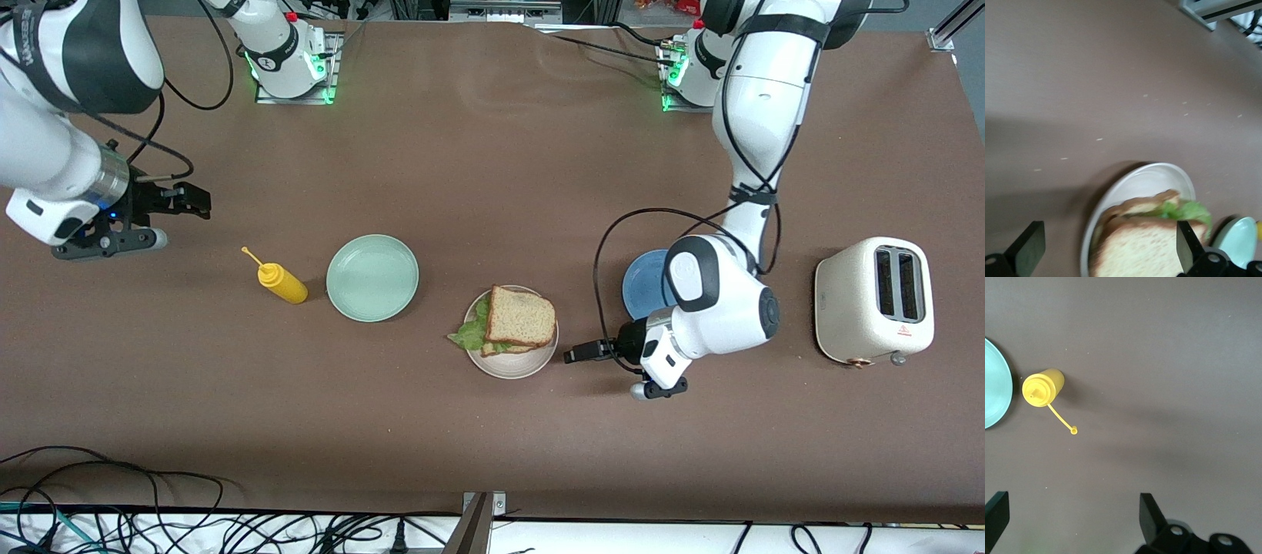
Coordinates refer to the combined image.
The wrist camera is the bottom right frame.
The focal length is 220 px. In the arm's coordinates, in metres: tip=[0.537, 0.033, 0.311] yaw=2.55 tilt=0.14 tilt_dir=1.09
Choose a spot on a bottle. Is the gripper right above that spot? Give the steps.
Bottle: at (1043, 387)
Spot straight below the gripper: (1081, 407)
Offset right in the image ≈ -0.048 m
Offset up in the image ≈ 0.061 m
Image right, in the arm's axes = (cos(yaw), sin(yaw)) = (cos(2.55), sin(2.55)) = (-0.830, 0.558)
Image up, in the arm's axes = (-sin(yaw), cos(yaw)) = (-0.558, -0.830)
Move = offset right × image right + offset up × image up = -0.048 × (-0.830, 0.558) + 0.061 × (-0.558, -0.830) = (0.006, -0.077) m
Target = tip + move = (0.537, 0.033) + (0.006, -0.077) = (0.543, -0.044) m
Length of the move = √(0.006² + (-0.077)²) = 0.077 m
Lined up (within 0.02 m)? 0.077 ≥ 0.02, so no
